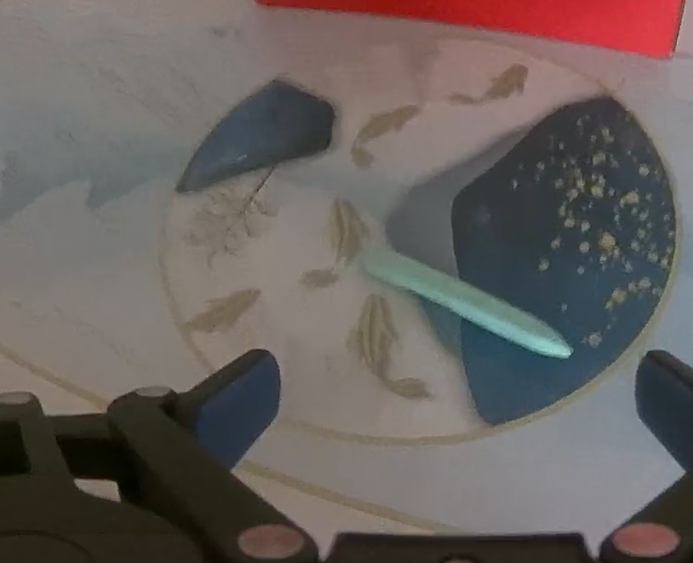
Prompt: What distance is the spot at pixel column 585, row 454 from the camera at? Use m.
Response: Estimated at 0.207 m.

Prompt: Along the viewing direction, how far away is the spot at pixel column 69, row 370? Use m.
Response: About 0.263 m from the camera.

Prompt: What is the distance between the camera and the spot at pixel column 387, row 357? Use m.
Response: Roughly 0.244 m from the viewpoint.

